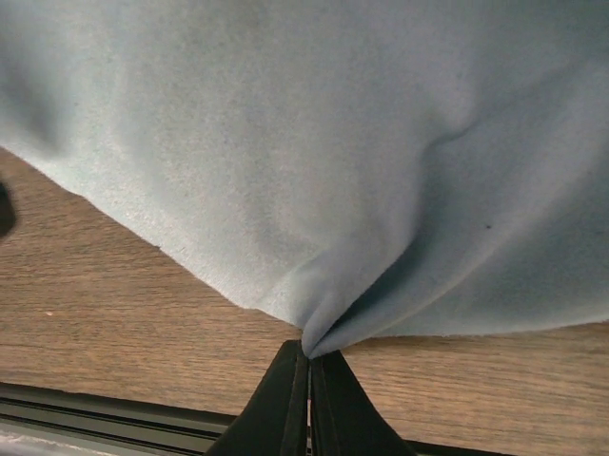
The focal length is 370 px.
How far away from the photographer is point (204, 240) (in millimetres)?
81

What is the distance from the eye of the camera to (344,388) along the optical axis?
0.068 metres

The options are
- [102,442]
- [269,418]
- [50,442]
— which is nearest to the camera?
[269,418]

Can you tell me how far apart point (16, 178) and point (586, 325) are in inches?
4.96

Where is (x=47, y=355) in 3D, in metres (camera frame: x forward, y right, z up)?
(0.161, -0.112, -0.056)

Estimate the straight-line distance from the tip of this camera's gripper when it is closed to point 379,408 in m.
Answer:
0.036

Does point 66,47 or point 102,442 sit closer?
point 66,47

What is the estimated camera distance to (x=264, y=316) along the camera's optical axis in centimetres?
9.7

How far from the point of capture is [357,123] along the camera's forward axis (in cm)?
5.5

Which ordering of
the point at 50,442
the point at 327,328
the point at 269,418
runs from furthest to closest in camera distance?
1. the point at 50,442
2. the point at 327,328
3. the point at 269,418

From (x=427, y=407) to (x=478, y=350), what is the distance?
33 millimetres

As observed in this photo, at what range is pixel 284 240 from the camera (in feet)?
0.243

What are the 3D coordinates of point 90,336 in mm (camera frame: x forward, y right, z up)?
(135, -78, -40)

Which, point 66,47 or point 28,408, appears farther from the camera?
point 28,408

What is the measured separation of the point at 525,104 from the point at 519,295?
35 mm

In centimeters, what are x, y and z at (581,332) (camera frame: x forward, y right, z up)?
(7.2, 5.5, -2.0)

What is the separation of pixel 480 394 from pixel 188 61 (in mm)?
101

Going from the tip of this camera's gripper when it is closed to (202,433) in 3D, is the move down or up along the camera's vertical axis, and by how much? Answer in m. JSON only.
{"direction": "down", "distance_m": 0.061}

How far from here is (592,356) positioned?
7.6cm

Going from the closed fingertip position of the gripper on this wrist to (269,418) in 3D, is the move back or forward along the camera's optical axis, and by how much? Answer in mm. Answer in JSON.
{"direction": "back", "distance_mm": 36}

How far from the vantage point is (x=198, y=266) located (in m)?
0.087

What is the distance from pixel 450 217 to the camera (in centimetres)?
6.0

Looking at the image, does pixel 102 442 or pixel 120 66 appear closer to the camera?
pixel 120 66

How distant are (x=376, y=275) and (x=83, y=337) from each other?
0.121 m

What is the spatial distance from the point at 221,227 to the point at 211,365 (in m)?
0.068

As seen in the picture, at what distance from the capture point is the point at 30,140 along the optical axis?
2.95 inches

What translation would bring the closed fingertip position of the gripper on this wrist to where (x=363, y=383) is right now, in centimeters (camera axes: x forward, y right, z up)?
(1.1, 1.6, -1.0)
